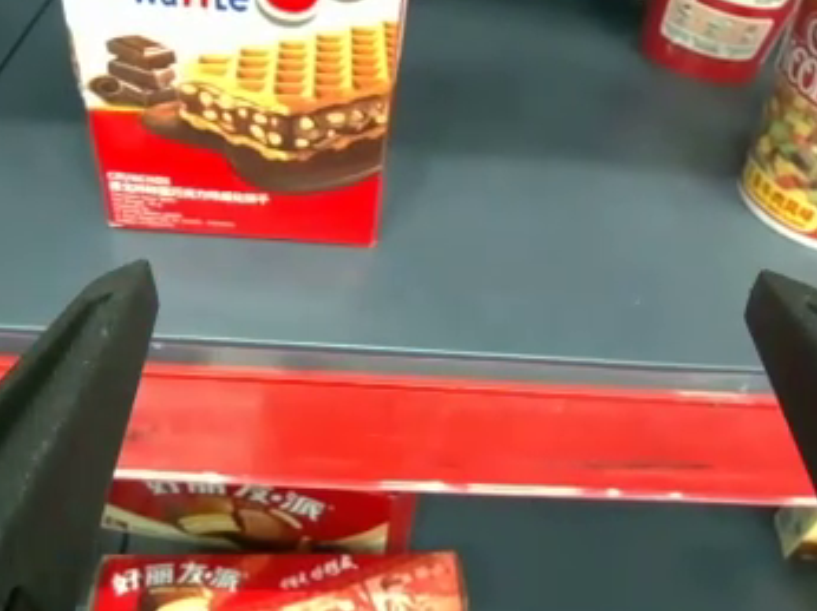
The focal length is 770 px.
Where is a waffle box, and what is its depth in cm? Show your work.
Location: (230, 55)
Opposite edges: (79, 68), (397, 68)
Apparent size = 397 - 79 = 318 px
Actual size ≈ 10.3 cm
Distance from the camera = focal length × actual size / apparent size = 770 × 10.3 / 318 = 24.9 cm
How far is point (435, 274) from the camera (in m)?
0.29
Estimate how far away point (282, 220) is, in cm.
28.9
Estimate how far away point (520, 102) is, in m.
0.40
